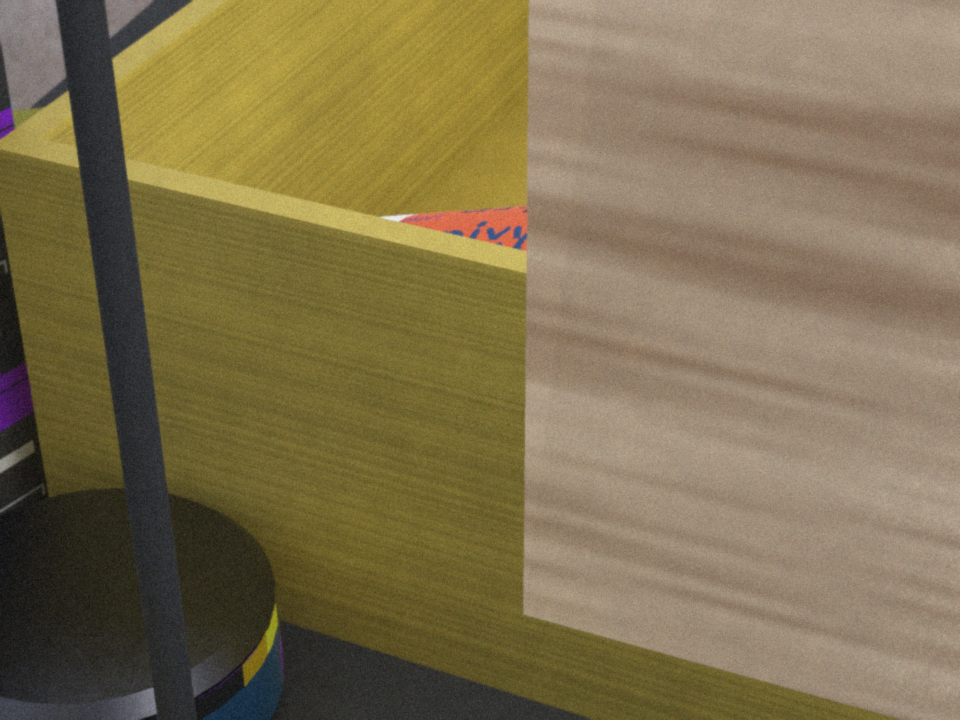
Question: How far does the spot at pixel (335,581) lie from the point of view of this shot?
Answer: About 51.9 cm

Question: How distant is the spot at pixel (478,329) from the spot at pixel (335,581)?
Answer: About 9.4 cm

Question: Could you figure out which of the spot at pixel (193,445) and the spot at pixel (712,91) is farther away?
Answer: The spot at pixel (193,445)

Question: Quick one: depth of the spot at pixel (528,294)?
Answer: About 28.0 cm

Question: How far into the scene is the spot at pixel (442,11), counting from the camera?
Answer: About 68.0 cm

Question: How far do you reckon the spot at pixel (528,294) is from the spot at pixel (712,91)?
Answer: About 4.1 cm

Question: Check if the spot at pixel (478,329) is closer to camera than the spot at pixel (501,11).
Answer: Yep

